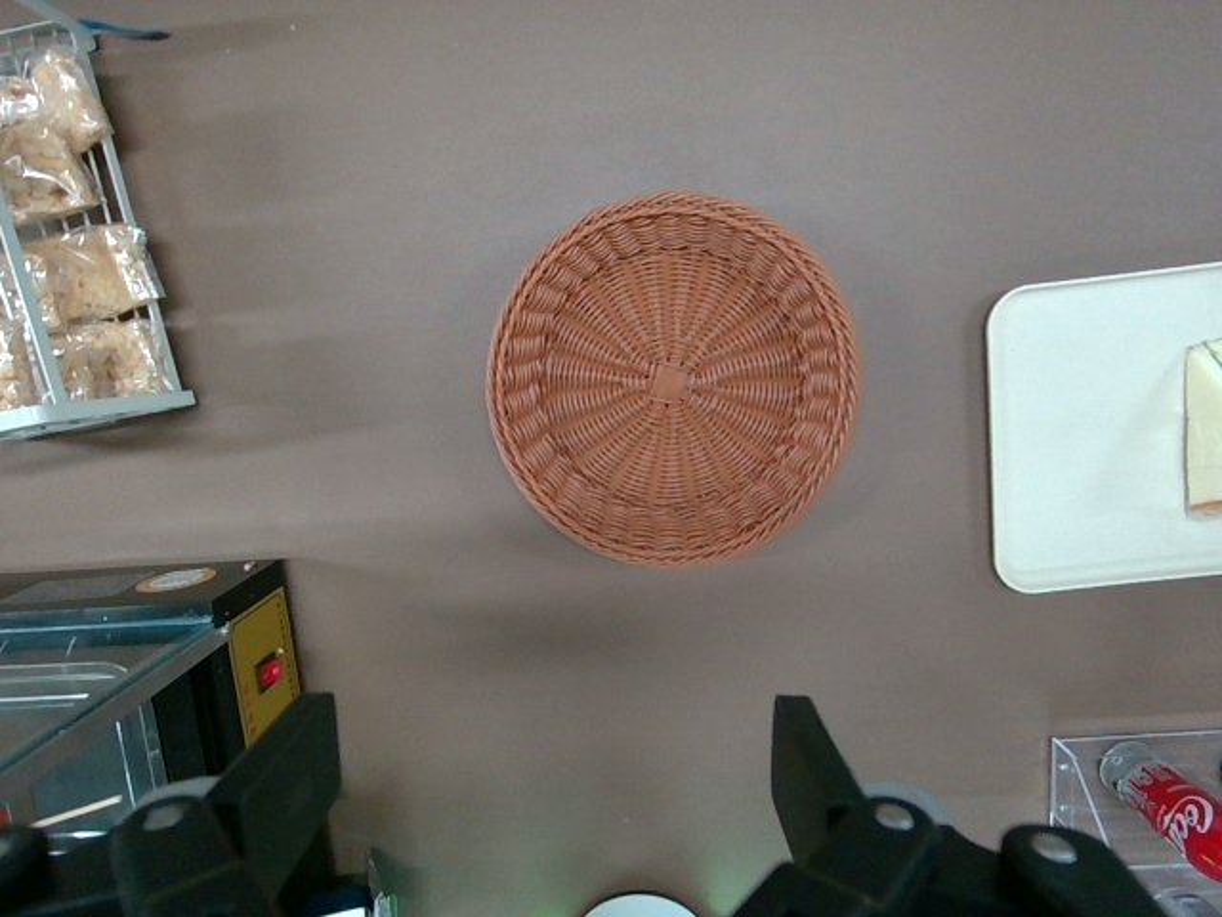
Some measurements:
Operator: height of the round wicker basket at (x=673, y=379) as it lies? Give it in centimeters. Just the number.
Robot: 5.9
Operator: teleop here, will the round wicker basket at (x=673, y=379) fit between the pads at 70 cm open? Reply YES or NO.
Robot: YES
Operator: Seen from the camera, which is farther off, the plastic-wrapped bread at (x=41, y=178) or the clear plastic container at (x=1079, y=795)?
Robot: clear plastic container
